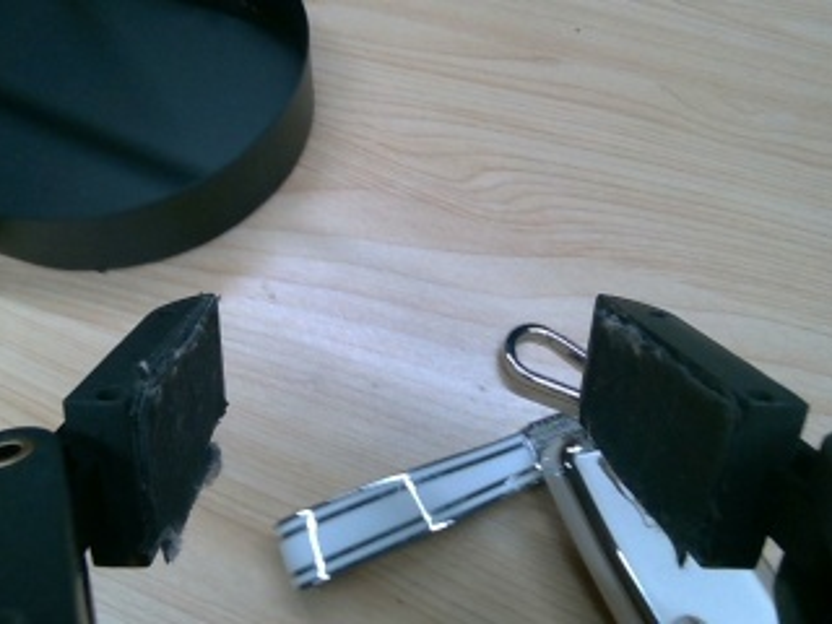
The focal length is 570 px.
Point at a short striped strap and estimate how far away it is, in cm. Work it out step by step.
Position in the image: (399, 510)
Opposite edges: (418, 466), (443, 529)
Size in pixels = sqrt((443 - 418)**2 + (529 - 466)**2) = 68 px
Physical size ~ 1.6 cm
Depth = focal length * physical size / size in pixels = 570 * 1.6 / 68 = 13.4 cm
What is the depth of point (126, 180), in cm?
21.0
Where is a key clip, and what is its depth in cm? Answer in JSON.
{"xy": [573, 521], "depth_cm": 14.0}
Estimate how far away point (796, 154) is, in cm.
21.7
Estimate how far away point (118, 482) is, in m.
0.069
